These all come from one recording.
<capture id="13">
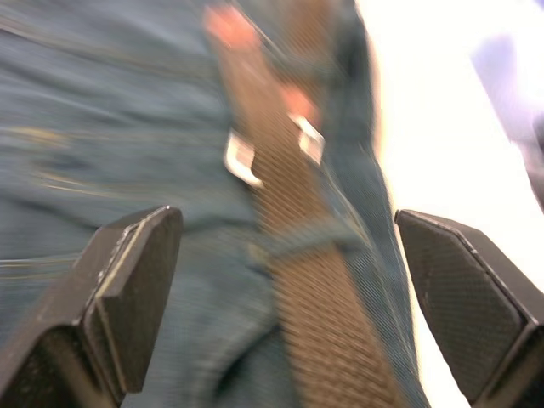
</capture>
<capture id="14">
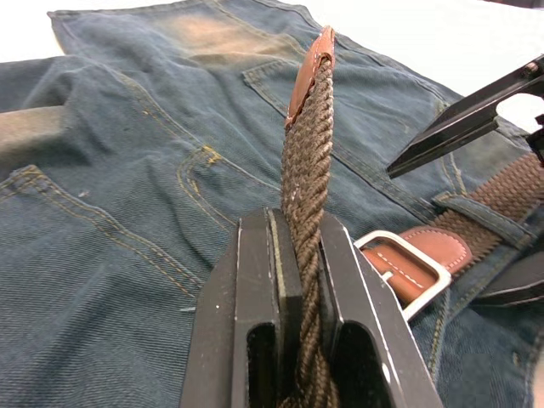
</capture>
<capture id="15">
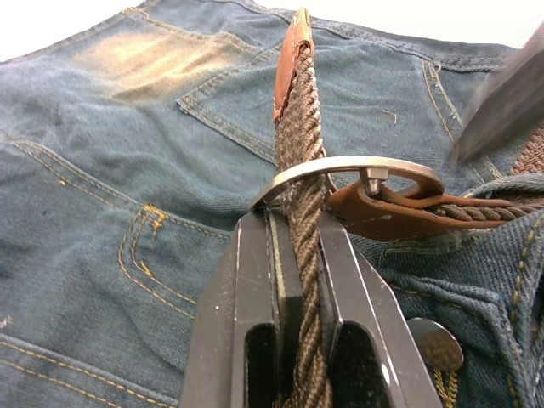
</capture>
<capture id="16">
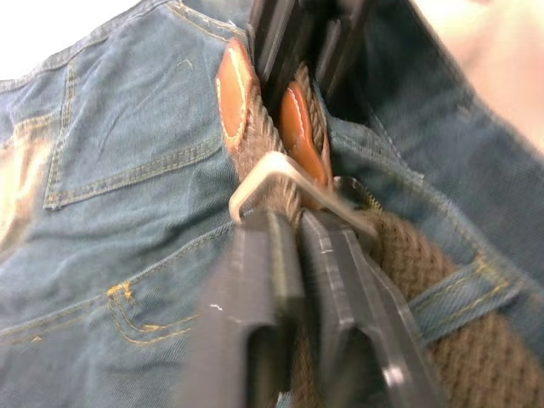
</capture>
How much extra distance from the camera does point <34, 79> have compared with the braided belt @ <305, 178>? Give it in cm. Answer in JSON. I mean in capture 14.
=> {"value_cm": 16.3}
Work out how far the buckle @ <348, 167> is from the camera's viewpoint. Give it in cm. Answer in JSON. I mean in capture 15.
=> {"value_cm": 7.4}
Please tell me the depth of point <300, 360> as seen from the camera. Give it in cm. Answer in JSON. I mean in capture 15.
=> {"value_cm": 6.2}
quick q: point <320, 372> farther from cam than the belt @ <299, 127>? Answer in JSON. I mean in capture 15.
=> {"value": false}
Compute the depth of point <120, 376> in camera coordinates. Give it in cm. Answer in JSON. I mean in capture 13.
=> {"value_cm": 6.4}
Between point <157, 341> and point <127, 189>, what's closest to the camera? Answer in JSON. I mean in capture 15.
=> {"value": "point <157, 341>"}
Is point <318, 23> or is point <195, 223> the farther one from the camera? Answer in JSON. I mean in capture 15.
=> {"value": "point <318, 23>"}
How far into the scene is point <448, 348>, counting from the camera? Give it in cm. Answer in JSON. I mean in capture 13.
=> {"value_cm": 7.6}
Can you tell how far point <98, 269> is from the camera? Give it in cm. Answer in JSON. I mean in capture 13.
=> {"value_cm": 6.2}
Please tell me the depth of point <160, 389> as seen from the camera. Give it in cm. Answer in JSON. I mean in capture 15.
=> {"value_cm": 12.7}
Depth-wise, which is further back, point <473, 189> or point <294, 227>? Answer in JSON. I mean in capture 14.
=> {"value": "point <473, 189>"}
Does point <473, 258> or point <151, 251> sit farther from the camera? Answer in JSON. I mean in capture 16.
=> {"value": "point <151, 251>"}
